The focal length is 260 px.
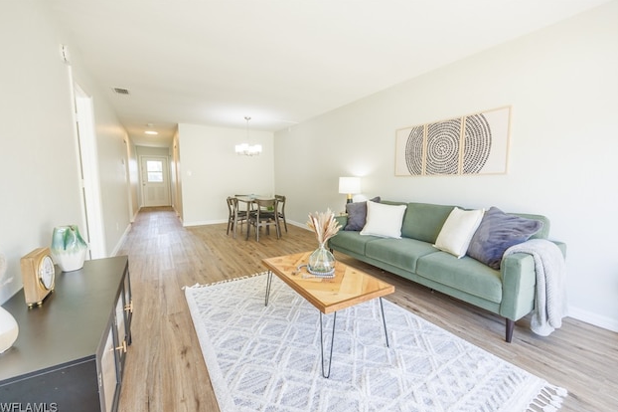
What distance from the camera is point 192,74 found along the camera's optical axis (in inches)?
126

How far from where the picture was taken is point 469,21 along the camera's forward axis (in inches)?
85.0

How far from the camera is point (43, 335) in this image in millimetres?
915

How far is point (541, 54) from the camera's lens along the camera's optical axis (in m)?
2.28

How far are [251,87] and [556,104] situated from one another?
3320 mm

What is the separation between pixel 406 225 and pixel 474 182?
840 mm

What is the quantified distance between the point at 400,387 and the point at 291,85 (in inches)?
138

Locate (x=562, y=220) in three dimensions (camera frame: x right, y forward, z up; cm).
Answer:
(216, 222, -12)

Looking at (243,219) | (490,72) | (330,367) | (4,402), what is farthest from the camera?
(243,219)

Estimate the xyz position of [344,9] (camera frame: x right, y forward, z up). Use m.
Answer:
(0.27, 2.00, 1.50)

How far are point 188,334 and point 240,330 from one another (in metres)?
0.39

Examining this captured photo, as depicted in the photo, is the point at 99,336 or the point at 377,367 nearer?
the point at 99,336

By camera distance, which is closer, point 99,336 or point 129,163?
point 99,336

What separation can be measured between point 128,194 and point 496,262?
760cm

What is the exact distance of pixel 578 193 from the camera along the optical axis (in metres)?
2.13

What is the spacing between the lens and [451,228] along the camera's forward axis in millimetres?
2510

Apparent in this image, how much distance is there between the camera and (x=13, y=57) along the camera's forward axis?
4.37 feet

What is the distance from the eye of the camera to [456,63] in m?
2.88

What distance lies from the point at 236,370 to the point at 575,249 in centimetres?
279

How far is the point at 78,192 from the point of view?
229 cm

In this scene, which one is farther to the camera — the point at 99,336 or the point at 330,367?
the point at 330,367

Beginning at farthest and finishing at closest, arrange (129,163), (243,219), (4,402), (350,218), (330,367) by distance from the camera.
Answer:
(129,163), (243,219), (350,218), (330,367), (4,402)

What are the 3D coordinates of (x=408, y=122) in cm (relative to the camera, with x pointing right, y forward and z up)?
(131, 343, 109)
